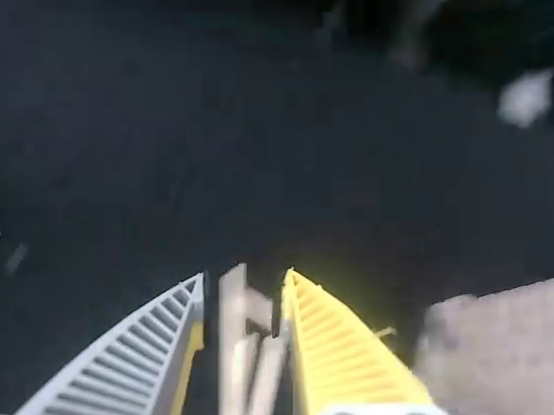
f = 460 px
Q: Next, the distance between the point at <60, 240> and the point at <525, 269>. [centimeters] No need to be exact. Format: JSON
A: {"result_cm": 31}
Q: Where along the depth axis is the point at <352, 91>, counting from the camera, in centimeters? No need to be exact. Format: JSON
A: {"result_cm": 35}
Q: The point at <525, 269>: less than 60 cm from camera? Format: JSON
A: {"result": true}
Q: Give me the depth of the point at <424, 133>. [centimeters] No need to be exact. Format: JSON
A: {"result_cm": 35}
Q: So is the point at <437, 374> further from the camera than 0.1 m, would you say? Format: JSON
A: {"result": true}
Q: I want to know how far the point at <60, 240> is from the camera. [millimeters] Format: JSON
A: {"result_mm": 263}
